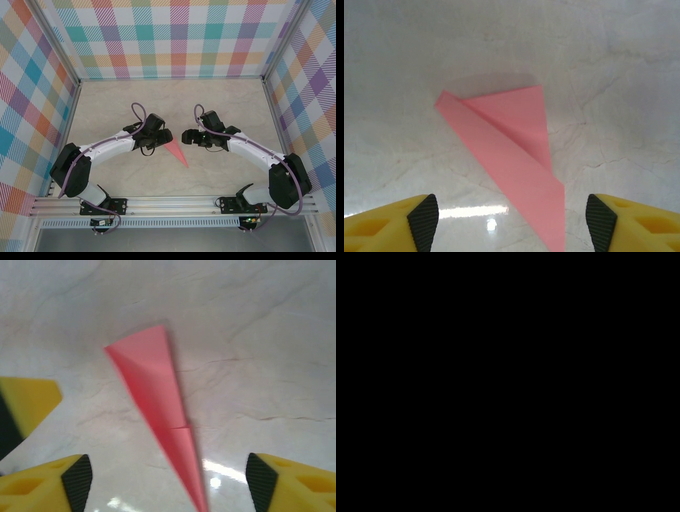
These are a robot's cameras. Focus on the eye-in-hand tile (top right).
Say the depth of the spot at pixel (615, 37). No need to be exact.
22 cm
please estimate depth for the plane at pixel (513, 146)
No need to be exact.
18 cm
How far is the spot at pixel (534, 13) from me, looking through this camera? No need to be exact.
18 cm
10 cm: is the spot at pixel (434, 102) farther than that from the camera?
yes
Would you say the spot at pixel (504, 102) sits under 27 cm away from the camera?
yes
